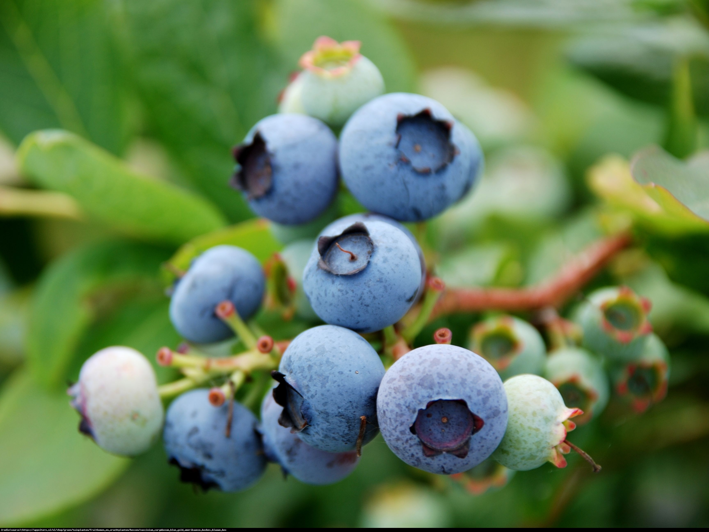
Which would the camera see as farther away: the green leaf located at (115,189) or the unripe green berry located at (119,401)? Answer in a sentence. I'd go with the green leaf.
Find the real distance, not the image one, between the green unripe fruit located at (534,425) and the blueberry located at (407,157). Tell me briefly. Roughly 36 mm in a straight line.
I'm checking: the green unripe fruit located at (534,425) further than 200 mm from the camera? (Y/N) N
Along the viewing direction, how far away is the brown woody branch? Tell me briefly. Close to 138 mm.
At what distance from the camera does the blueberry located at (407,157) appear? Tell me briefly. Depth: 108 mm.
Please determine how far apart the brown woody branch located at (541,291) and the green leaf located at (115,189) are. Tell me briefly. Approximately 69 mm.
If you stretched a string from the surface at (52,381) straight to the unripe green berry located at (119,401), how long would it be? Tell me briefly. About 45 mm apart.
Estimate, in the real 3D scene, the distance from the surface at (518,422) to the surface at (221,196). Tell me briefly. Looks like 85 mm.
